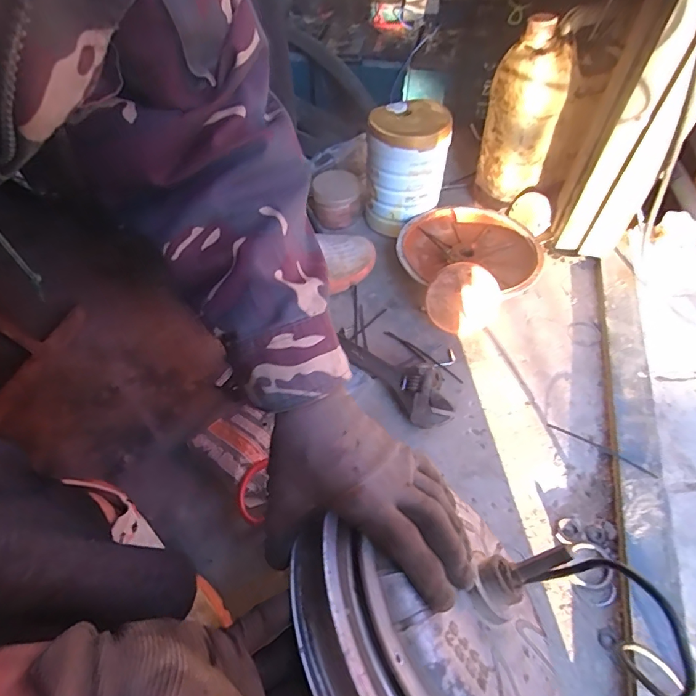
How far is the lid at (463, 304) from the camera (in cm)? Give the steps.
Endpoints: (424, 299), (502, 299)
Physical size ≈ 11.0 cm
Size in the image = 502 - 424 = 78 px
Focal length ≈ 450 px
Distance from the camera = focal length · physical size / size in the image = 450 · 11.0 / 78 = 63.5 cm
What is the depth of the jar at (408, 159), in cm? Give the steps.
Endpoints: (399, 102), (396, 236)
Physical size ≈ 22.0 cm
Size in the image = √((399 - 396)² + (236 - 102)²) = 134 px
Distance from the camera = focal length · physical size / size in the image = 450 · 22.0 / 134 = 73.9 cm
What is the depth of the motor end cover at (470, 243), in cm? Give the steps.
Endpoints: (396, 238), (544, 261)
Physical size ≈ 23.7 cm
Size in the image = √((544 - 396)² + (261 - 238)²) = 150 px
Distance from the camera = focal length · physical size / size in the image = 450 · 23.7 / 150 = 71.1 cm
